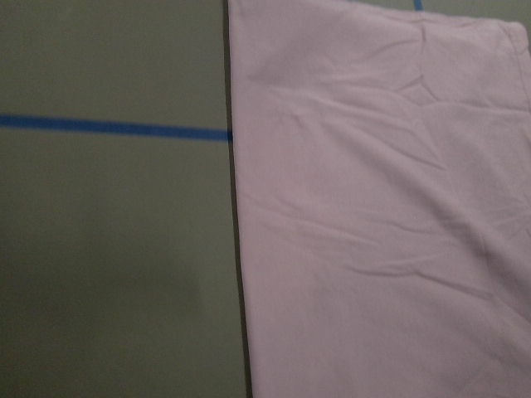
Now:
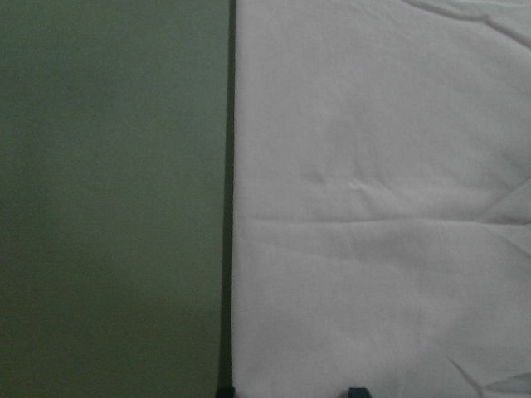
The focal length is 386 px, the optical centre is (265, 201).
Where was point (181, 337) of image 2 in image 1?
out of view
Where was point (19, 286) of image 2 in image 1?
out of view
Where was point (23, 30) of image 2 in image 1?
[76, 290]
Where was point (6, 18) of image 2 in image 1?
[62, 282]
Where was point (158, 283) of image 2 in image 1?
out of view
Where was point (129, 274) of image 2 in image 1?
out of view
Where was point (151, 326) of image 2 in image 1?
out of view
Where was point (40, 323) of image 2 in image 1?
out of view
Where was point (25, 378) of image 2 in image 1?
out of view
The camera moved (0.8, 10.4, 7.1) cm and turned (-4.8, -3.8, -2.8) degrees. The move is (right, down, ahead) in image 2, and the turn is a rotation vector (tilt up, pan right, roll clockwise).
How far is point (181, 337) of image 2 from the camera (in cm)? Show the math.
Same point in image 1: out of view, so can't triangulate
Depth: about 16.3 cm
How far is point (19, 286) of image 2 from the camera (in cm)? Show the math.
Same point in image 1: out of view, so can't triangulate
Depth: about 15.4 cm
